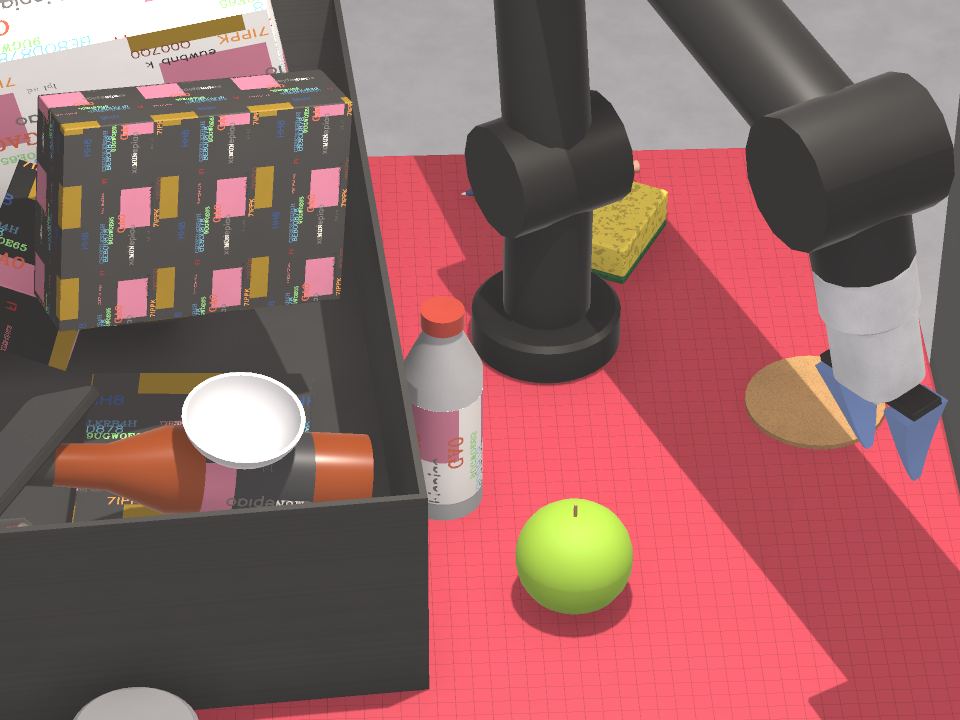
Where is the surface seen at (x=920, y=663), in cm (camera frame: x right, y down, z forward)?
(29.6, 20.4, 231.2)

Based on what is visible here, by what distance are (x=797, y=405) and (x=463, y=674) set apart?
0.368m

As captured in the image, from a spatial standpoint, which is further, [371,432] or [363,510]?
[371,432]

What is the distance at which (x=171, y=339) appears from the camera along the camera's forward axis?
2.573 meters

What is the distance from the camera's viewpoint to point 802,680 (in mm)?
2299

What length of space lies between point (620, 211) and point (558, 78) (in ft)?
0.860

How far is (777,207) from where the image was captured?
6.690 ft

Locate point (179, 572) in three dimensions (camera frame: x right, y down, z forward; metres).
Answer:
(-0.192, 0.136, 2.197)

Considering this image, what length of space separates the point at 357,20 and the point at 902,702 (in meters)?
2.141

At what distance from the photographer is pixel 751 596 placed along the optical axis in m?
2.362

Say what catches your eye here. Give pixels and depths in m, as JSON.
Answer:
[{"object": "box", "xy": [190, 198], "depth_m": 2.325}]

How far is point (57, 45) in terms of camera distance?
240.7 centimetres

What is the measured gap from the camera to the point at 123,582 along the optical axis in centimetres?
219.6

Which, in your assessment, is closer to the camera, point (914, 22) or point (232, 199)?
point (232, 199)

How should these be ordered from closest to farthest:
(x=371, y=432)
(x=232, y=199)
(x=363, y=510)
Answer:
(x=363, y=510) → (x=232, y=199) → (x=371, y=432)

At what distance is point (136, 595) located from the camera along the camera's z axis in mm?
2204

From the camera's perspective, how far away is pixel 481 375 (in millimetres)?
2364

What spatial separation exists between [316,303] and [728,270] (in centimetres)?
31.9
